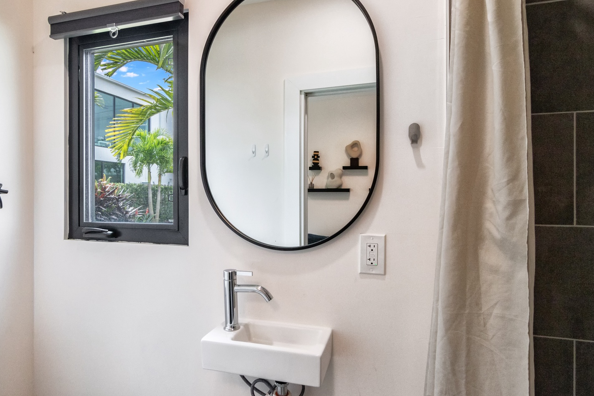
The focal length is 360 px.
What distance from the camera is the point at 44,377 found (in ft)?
4.84

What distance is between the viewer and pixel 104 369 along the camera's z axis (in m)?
1.39

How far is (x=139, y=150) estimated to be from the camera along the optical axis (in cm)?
139

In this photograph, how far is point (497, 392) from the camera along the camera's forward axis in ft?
2.62

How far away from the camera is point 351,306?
1122 mm

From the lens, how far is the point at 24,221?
4.69ft

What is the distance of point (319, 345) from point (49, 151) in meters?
1.31

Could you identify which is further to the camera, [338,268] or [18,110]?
[18,110]

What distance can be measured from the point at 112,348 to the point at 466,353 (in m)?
1.26

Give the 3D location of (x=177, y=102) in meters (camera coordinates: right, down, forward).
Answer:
(-0.44, -0.35, 1.30)

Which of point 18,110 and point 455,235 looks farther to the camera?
point 18,110

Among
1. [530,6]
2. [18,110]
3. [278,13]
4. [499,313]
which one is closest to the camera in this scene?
[499,313]

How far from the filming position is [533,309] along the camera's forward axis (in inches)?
35.2

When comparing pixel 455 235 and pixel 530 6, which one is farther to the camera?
pixel 530 6

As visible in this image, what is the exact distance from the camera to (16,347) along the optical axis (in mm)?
1413

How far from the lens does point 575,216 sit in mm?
978

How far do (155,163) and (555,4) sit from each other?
1.38 meters

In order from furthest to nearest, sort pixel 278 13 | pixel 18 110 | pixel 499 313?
pixel 18 110
pixel 278 13
pixel 499 313

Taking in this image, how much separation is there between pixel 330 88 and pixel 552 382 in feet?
3.42

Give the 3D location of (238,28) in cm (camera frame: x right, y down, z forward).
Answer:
(-20, -59, 122)

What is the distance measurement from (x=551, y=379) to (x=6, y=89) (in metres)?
2.06

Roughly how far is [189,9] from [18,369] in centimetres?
156

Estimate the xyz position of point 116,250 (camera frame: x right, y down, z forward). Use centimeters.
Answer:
(-70, 20, 137)
